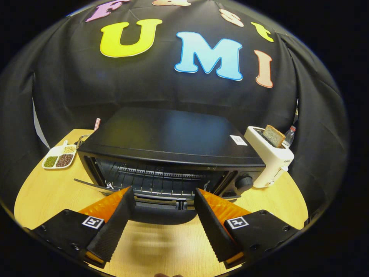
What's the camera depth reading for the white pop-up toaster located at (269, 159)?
Approximately 29.8 centimetres.

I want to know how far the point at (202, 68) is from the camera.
Approximately 49.7 centimetres.

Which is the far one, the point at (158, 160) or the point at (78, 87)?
The point at (78, 87).

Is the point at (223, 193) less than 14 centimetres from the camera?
Nope.

